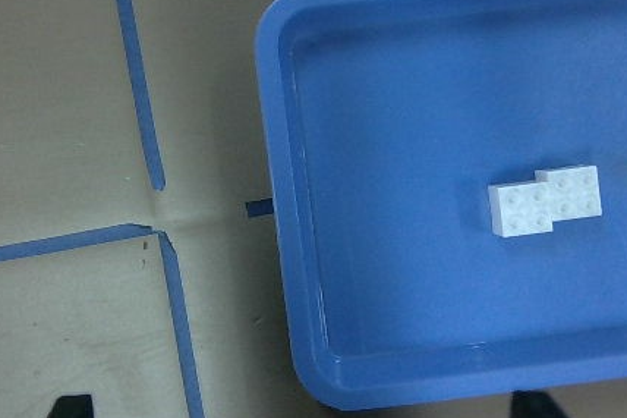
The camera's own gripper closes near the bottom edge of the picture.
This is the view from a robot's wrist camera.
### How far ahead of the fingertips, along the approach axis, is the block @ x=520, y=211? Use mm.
271 millimeters.

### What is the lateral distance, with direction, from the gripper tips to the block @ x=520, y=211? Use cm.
Right: 15.8 centimeters.

